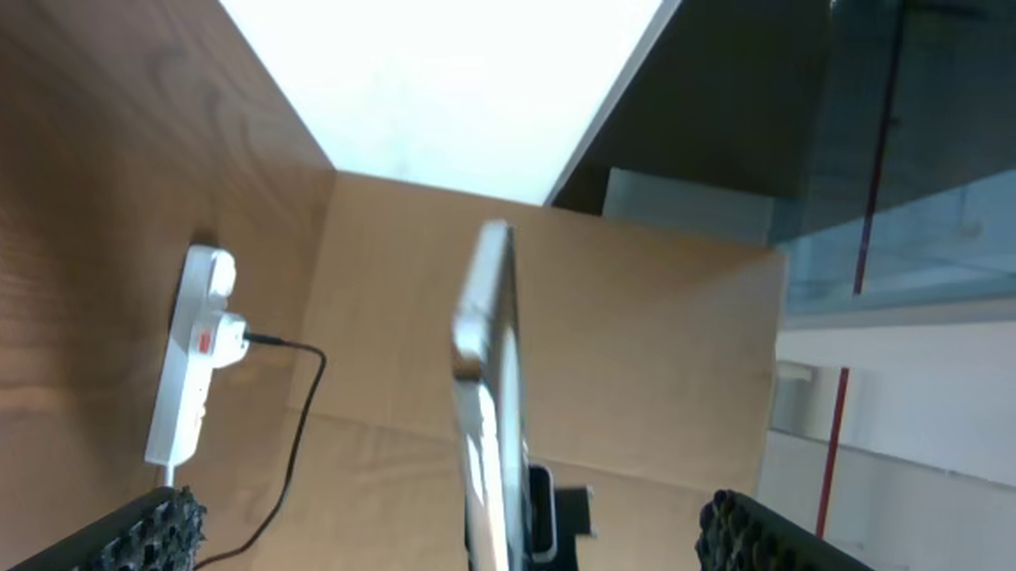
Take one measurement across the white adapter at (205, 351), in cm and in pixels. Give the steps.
Actual size ≈ 20.5 cm
Endpoints: (184, 461), (226, 251)
Apparent size = sqrt((226 - 184)^2 + (461 - 251)^2) = 214 px
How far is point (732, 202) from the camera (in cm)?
93.4
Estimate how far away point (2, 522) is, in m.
0.361
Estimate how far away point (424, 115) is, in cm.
67.0
